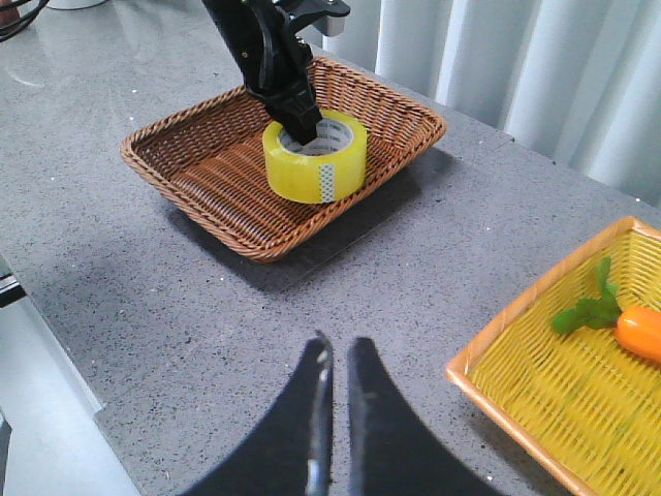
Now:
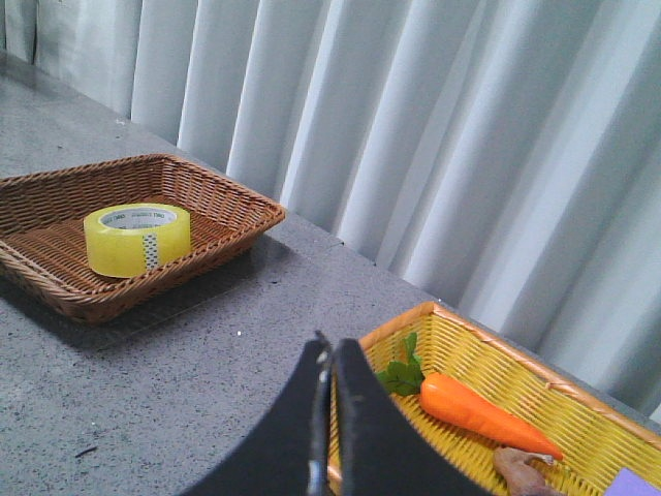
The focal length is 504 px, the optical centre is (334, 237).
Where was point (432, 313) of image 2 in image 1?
[630, 231]
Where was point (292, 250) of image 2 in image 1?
[455, 158]
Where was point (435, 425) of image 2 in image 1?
[634, 361]
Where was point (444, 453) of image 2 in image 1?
[648, 393]
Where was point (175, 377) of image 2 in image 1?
[351, 316]
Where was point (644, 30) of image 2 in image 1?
out of view
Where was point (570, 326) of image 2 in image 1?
out of view
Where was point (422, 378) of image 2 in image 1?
[619, 312]
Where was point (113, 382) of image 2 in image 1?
[297, 324]
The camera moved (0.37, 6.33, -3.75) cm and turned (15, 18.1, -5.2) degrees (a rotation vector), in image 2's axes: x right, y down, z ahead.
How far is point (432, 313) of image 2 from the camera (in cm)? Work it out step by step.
Match in image 1: (630, 231)
Lens distortion: small
With the camera's turn undone = (630, 231) rotated by (-15, -18.1, 5.2) degrees = (444, 377)
Shift in y = 377 - 313 = 64 px
Pixels from centre = 377 - 237 = 140 px
Depth = (focal length * move down - pixels from centre * move ahead) / shift = (504 * 6.33 - 140 * (-3.75)) / 64 = (3190.32 - (-525)) / 64 = 3715.32 / 64 = 58.1 cm
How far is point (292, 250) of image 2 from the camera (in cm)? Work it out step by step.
Match in image 1: (455, 158)
Lens distortion: small
With the camera's turn undone = (455, 158) rotated by (-15, -18.1, 5.2) degrees = (293, 296)
Shift in y = 296 - 250 = 46 px
Pixels from centre = 296 - 237 = 59 px
Depth = (focal length * move down - pixels from centre * move ahead) / shift = (504 * 6.33 - 59 * (-3.75)) / 46 = (3190.32 - (-221.25)) / 46 = 3411.57 / 46 = 74.2 cm
